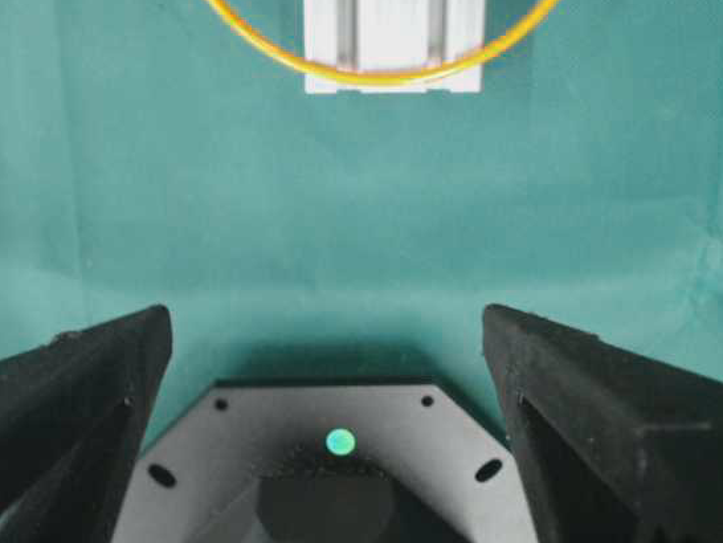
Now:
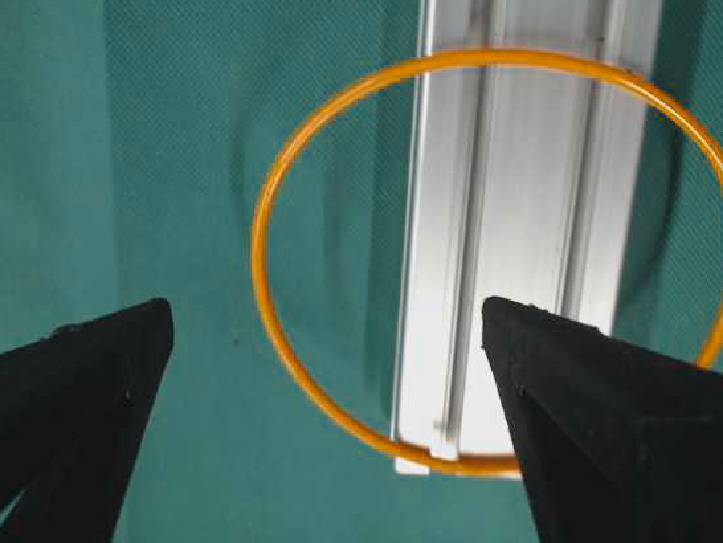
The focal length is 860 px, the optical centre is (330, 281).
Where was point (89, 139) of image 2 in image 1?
out of view
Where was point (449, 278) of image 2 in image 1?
out of view
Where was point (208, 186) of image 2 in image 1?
out of view
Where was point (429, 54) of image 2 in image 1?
out of view
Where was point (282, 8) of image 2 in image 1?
out of view
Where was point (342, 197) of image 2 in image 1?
out of view
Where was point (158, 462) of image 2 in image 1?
[94, 121]
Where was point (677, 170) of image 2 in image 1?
out of view
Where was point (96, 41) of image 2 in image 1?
out of view
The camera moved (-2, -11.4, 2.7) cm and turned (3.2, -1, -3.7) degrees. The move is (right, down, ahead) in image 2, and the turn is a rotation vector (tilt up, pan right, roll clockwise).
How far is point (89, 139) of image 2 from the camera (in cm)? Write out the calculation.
Same point in image 1: out of view, so can't triangulate
Depth ≈ 26.0 cm
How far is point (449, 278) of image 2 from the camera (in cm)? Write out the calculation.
Same point in image 1: out of view, so can't triangulate
Depth ≈ 24.9 cm
